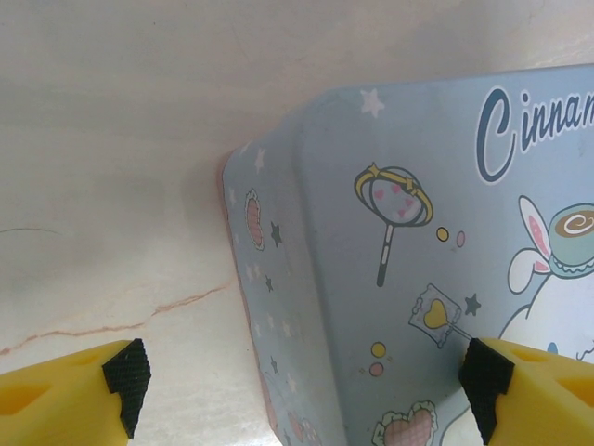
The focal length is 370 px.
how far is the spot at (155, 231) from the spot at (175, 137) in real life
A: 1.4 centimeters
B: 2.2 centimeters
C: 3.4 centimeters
C
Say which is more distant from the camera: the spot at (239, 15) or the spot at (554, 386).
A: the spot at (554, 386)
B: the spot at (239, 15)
B
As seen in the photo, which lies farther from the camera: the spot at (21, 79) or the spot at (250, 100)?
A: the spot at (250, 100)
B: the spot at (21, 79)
A
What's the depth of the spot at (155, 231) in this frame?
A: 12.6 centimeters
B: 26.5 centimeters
A
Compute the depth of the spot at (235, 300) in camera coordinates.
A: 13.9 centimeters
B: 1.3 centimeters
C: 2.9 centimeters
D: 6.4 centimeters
A
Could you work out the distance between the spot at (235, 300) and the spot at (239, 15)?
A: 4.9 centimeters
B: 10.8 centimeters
B
